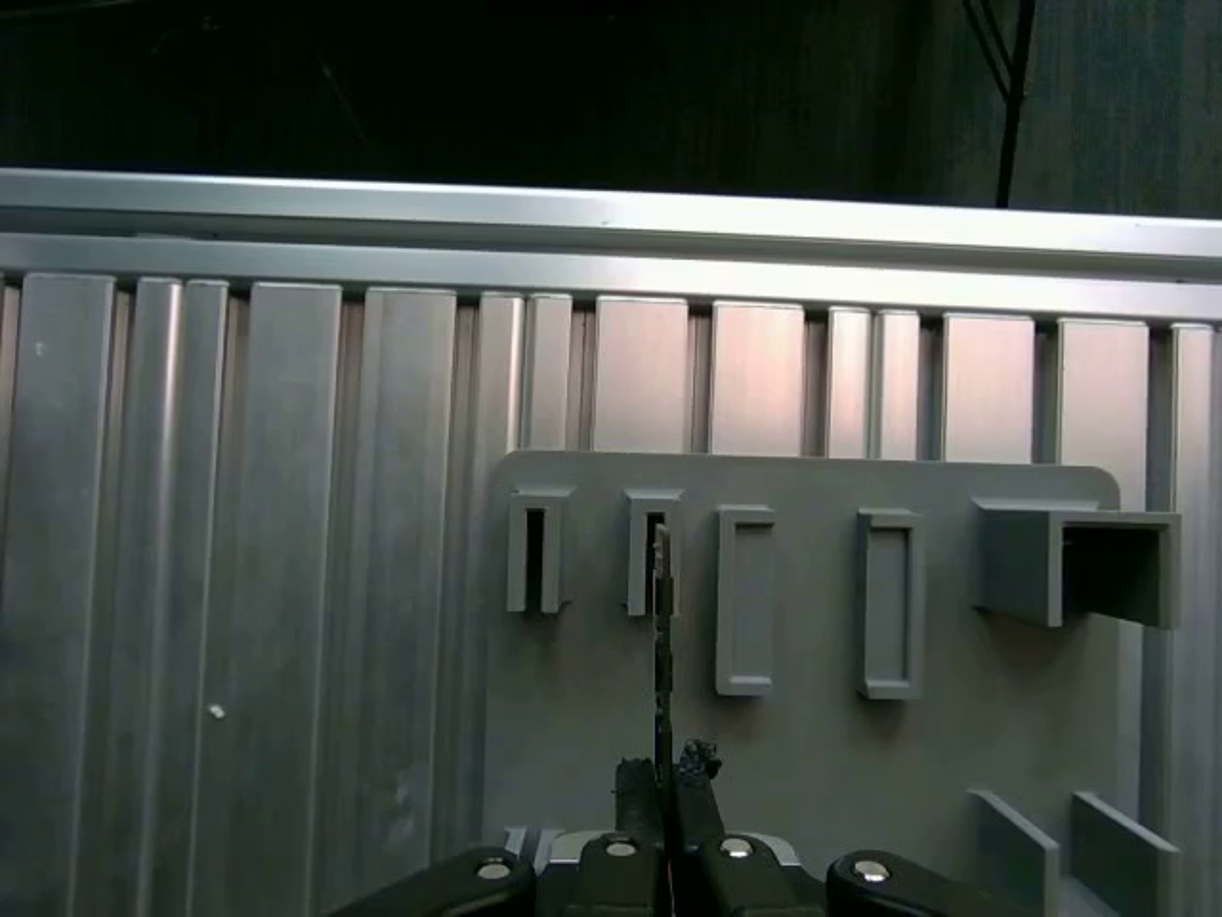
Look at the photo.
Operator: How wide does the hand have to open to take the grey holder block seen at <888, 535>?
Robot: 2.0 centimeters
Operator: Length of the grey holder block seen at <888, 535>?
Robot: 5.9 centimeters
